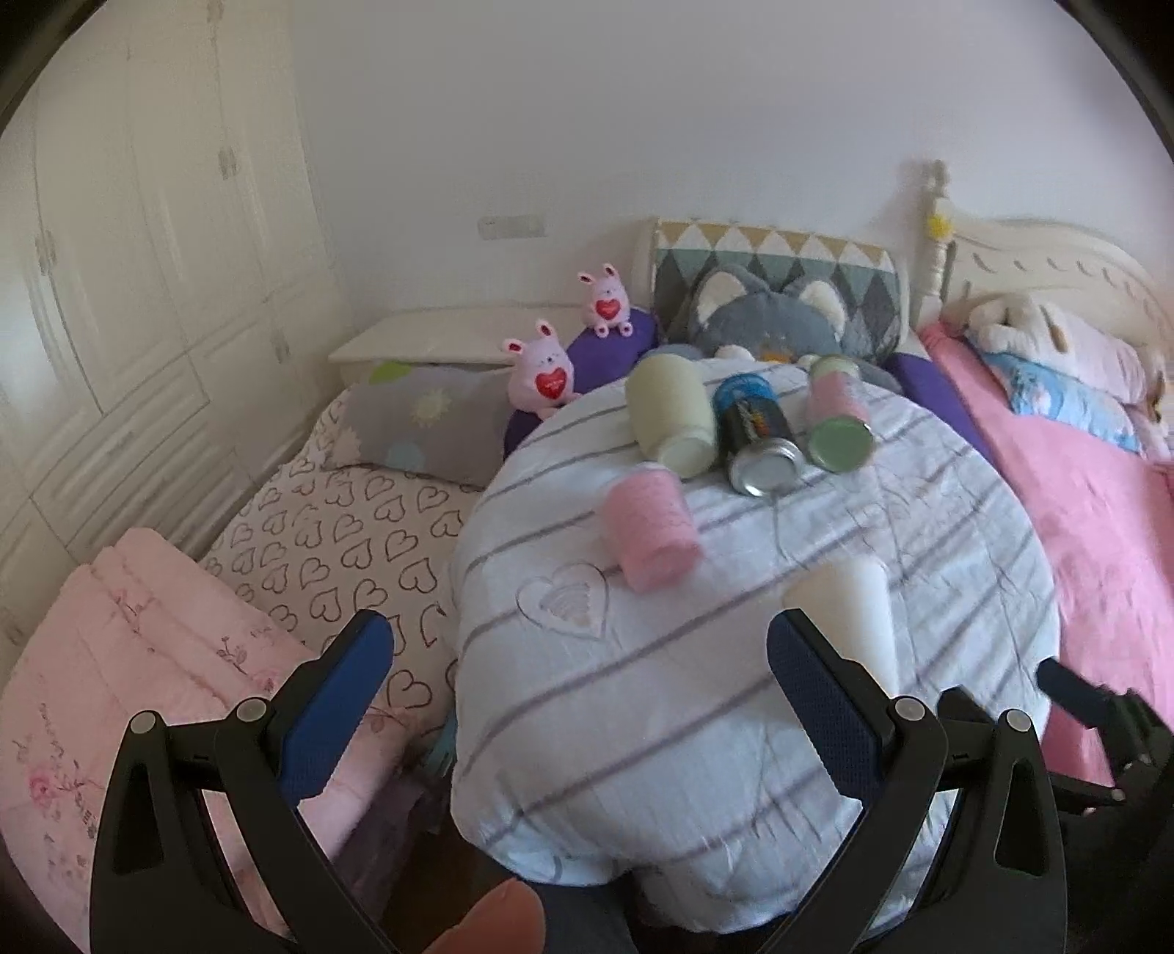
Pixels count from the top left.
Input: Measured side to side, is the pink cup at (650, 531) larger than 1 inch?
A. Yes
B. No
Output: A
Input: For the pink cup at (650, 531) and the striped quilt at (629, 733), whose distance to the camera is larger?
A. the pink cup
B. the striped quilt
Output: A
Input: What's the camera depth reading for the white paper cup at (841, 597)?
A. 4.6 inches
B. 8.6 inches
C. 16.1 inches
Output: B
Input: How far apart, point to point, are the white paper cup at (841, 597) and the pink cup at (650, 531)?
A. 3.0 inches
B. 5.1 inches
Output: B
